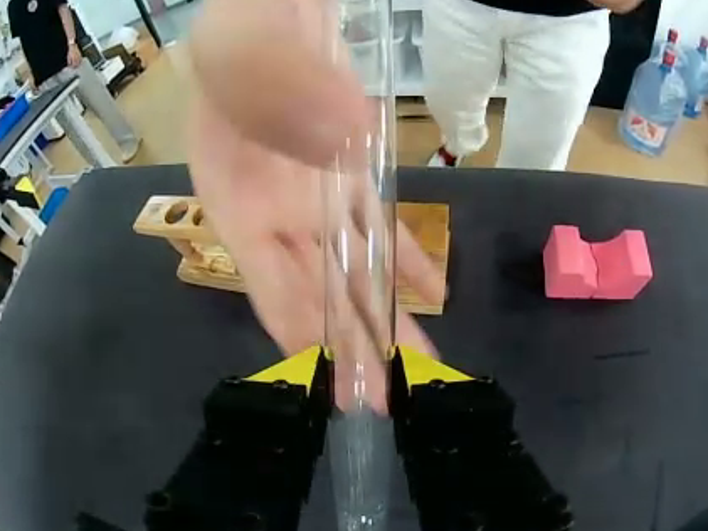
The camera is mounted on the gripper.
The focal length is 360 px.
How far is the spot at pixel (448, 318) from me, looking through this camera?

About 25.3 centimeters

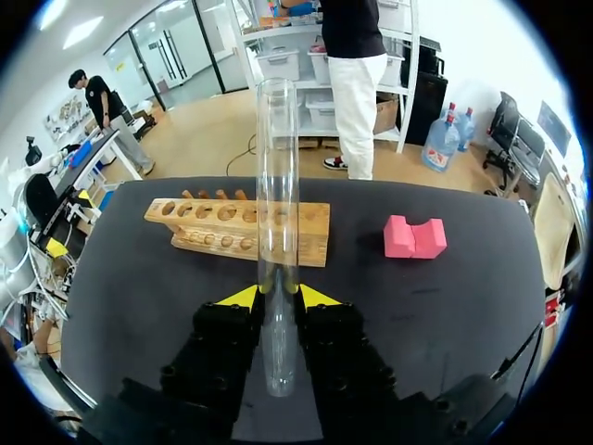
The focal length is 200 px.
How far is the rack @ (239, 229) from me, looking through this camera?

About 18.9 centimeters

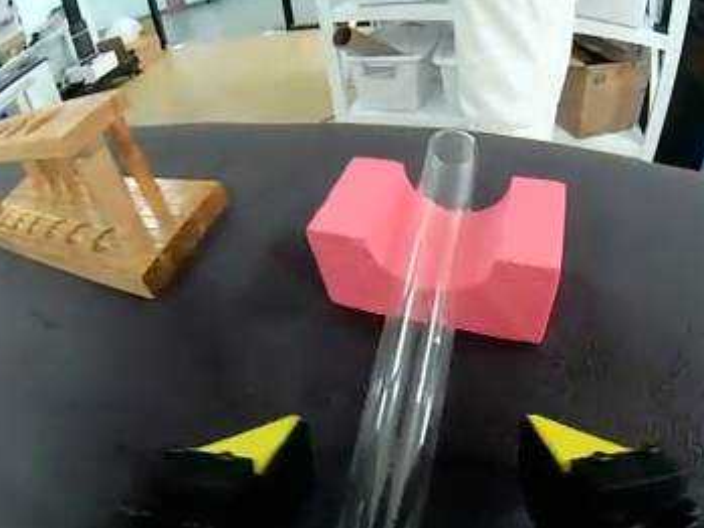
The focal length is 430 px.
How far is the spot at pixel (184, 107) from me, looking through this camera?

About 236.2 centimeters

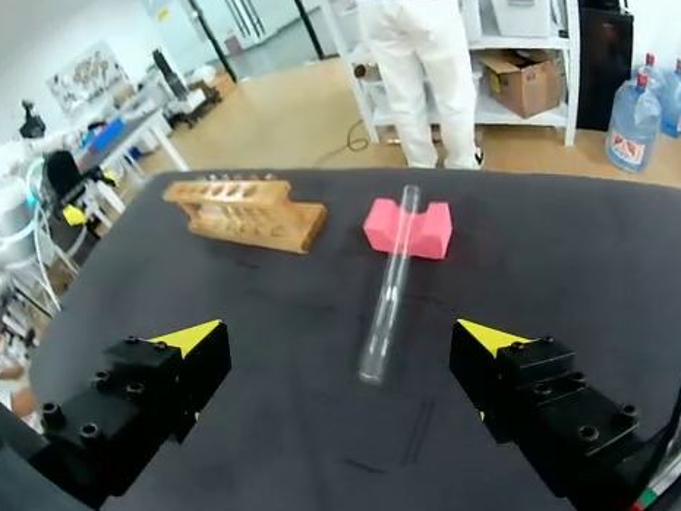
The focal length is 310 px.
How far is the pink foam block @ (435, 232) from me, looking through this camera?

About 27.6 centimeters

